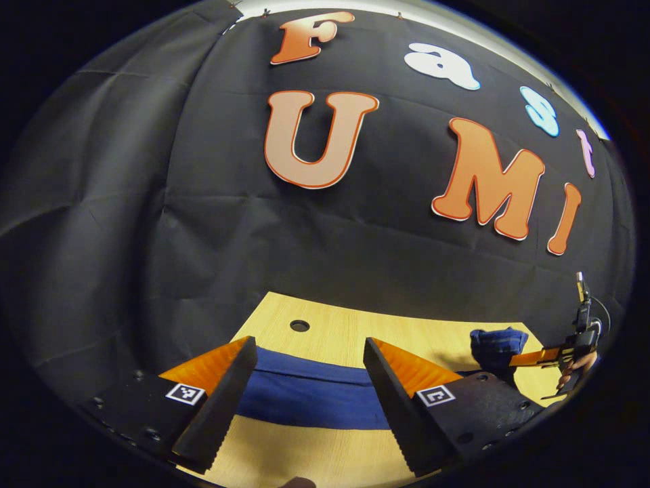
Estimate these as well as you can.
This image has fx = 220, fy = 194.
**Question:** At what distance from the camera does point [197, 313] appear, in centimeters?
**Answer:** Around 59.4 cm.

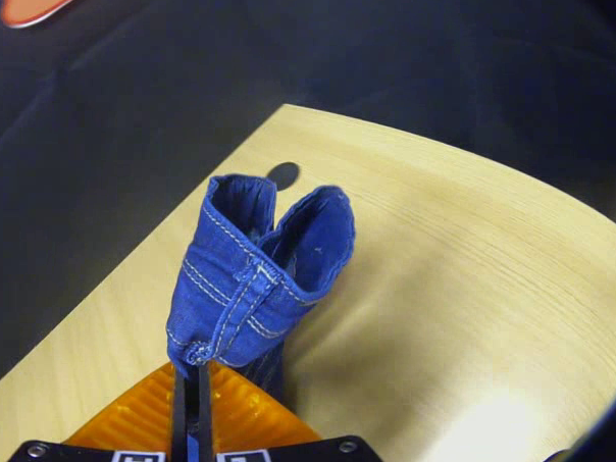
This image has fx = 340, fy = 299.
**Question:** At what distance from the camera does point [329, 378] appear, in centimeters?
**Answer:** Around 26.2 cm.

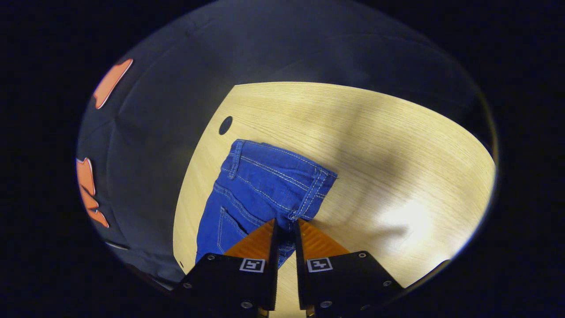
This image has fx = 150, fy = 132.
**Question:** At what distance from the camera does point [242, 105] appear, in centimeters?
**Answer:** Around 29.8 cm.

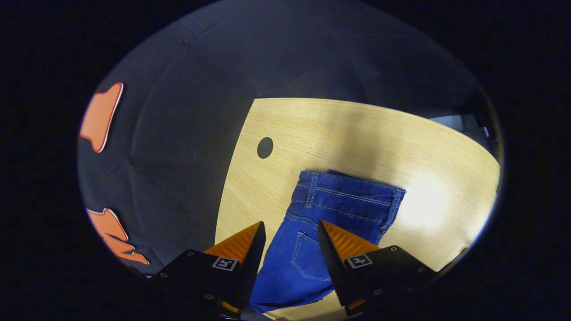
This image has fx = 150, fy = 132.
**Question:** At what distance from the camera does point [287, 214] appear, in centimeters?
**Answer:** Around 23.3 cm.

